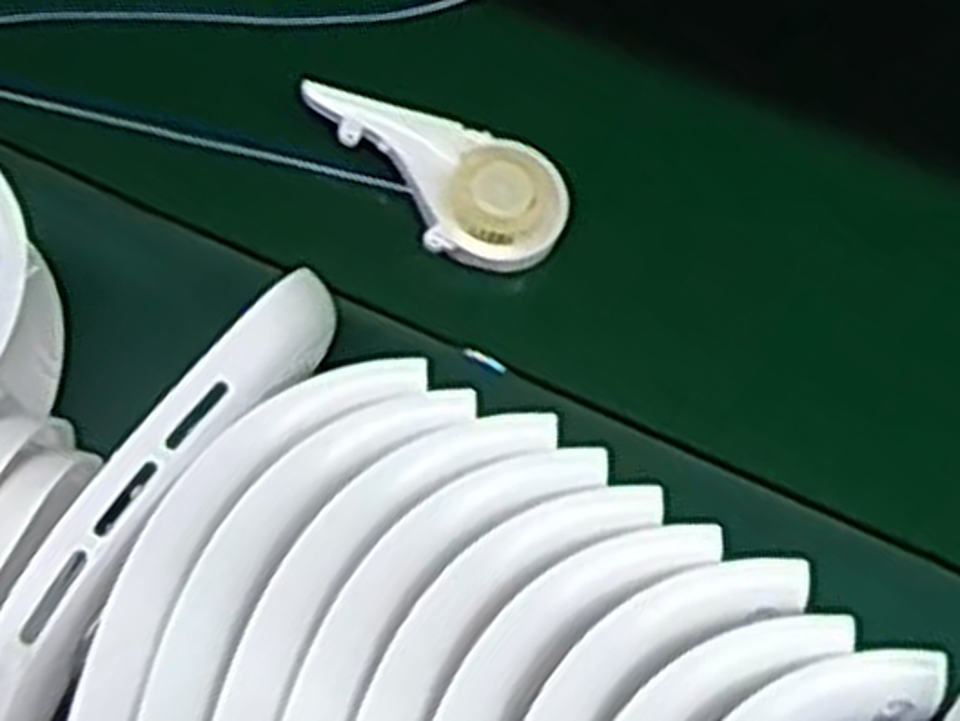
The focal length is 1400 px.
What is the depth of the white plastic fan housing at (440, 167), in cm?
45.8
